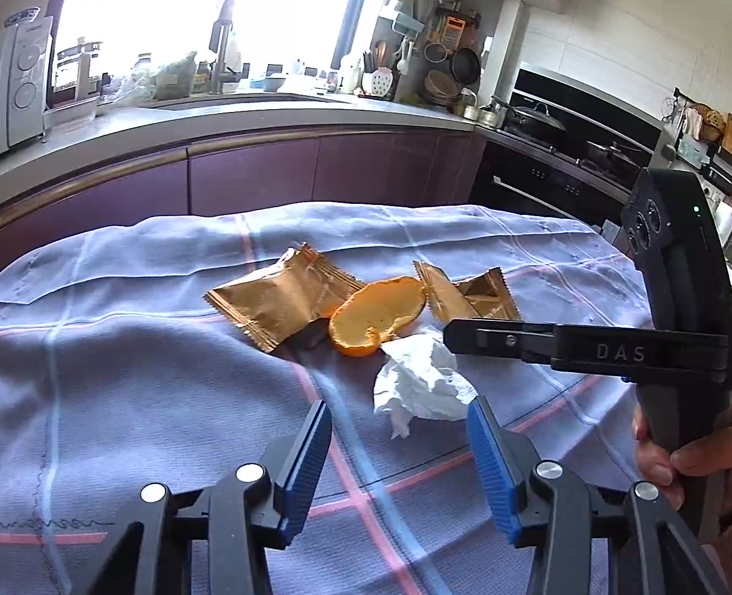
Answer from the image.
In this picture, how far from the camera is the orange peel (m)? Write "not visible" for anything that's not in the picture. 0.230 meters
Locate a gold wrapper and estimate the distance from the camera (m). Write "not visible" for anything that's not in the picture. (278, 301), 0.219 meters
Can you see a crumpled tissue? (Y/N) Y
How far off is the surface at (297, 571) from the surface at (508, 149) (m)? 1.700 meters
